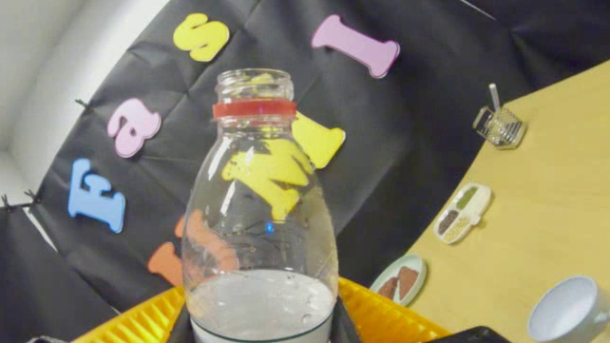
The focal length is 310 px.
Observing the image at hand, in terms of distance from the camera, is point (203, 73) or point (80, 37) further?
point (80, 37)

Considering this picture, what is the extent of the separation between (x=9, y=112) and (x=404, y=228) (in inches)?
84.06

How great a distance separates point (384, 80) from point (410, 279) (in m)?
0.68

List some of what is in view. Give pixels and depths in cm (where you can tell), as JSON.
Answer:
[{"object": "bottle", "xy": [260, 249], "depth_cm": 9.5}, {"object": "wooden table", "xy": [600, 181]}, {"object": "pale oblong tray", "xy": [464, 213], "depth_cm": 67.4}, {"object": "small round dish", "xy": [400, 278], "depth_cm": 67.0}, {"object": "white cup", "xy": [568, 313]}, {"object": "small clear glass container", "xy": [500, 125]}]

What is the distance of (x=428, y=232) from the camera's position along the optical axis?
2.677 feet

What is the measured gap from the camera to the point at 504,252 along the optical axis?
45.0 centimetres

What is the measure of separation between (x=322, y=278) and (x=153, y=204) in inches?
42.28

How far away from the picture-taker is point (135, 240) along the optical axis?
1.02 meters

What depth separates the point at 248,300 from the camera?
93 mm

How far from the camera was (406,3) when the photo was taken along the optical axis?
93.4cm

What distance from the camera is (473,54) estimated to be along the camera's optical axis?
0.90 metres

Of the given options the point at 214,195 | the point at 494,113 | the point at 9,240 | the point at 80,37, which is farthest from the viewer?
the point at 80,37

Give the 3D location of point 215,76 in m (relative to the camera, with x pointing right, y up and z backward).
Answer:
(-0.314, 0.389, -1.030)

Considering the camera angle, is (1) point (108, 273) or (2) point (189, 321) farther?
(1) point (108, 273)

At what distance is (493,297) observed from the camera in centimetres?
38.2

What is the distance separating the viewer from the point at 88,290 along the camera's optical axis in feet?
3.03

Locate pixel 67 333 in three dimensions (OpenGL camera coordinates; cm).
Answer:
(-78.2, -67.8, -69.9)

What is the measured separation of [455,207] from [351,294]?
71.5cm
